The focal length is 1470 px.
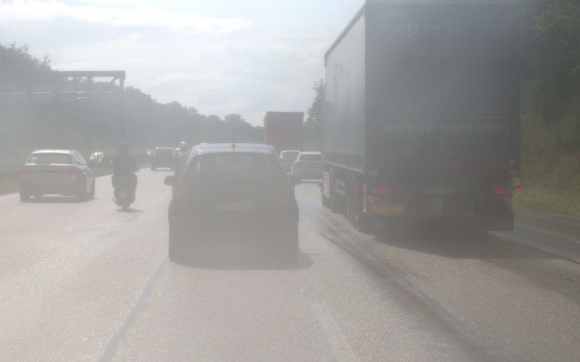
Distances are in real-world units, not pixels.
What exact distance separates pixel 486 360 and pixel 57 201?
31189 mm

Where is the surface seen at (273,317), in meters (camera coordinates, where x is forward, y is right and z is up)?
(13.35, -0.15, -1.24)

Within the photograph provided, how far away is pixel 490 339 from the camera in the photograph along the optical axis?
1198 centimetres

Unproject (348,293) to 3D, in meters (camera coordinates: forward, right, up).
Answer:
(15.56, 0.62, -1.18)

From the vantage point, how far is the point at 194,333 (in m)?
12.1

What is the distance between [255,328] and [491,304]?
125 inches

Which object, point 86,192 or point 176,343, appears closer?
point 176,343

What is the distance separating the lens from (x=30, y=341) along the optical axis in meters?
11.5

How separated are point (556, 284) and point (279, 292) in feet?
10.9

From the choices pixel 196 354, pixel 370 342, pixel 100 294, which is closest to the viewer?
pixel 196 354

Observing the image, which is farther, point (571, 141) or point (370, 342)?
point (571, 141)

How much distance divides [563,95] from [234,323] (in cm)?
5435

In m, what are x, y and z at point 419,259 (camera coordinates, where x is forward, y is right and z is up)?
(20.39, 1.79, -1.08)

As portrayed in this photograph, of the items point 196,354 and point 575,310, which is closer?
point 196,354

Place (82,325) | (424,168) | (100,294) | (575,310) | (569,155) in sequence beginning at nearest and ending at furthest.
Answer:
(82,325), (575,310), (100,294), (424,168), (569,155)

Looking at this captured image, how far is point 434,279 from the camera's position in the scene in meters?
17.5

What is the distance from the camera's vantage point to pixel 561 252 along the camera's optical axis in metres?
22.2

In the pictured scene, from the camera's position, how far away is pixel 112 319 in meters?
13.2

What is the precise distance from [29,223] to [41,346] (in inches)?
722

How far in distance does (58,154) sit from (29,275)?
23543 mm

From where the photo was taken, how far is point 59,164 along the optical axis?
40.6 meters

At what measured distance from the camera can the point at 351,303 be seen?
1461cm

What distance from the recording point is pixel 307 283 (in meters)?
16.6
